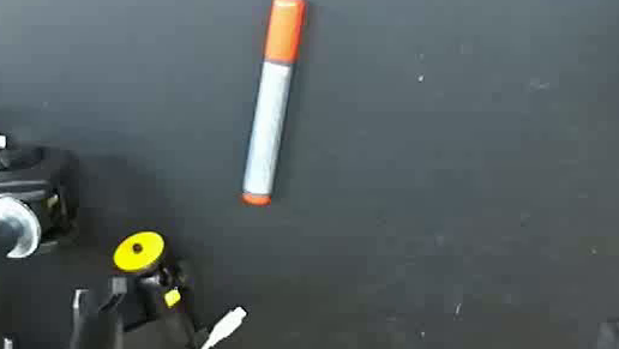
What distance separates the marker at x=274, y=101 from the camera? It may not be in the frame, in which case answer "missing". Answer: approx. 0.554 metres
